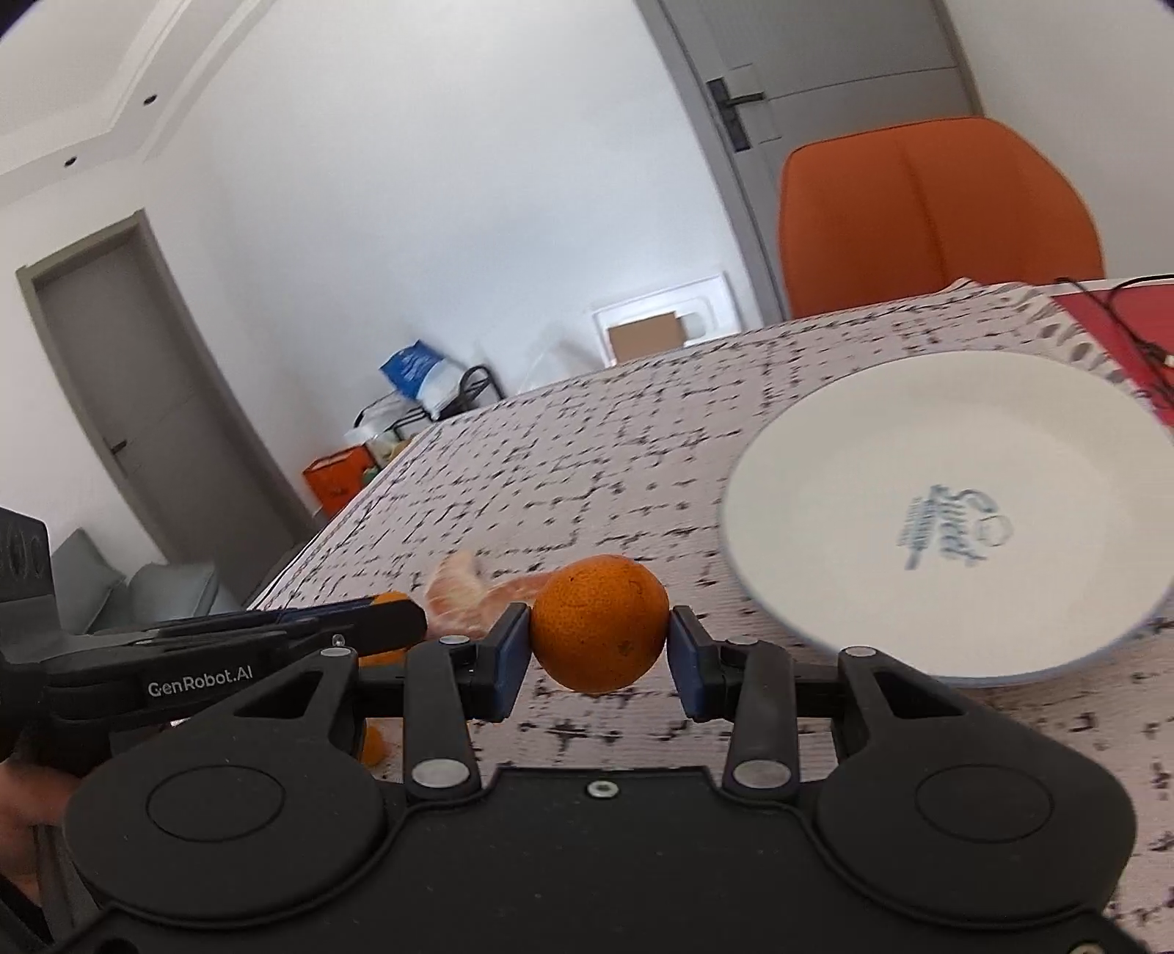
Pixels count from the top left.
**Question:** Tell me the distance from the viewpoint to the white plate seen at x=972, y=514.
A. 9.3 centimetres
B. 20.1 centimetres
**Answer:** B. 20.1 centimetres

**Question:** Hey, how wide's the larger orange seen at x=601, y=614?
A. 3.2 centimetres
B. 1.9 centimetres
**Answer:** A. 3.2 centimetres

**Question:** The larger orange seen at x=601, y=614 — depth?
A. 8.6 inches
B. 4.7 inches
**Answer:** B. 4.7 inches

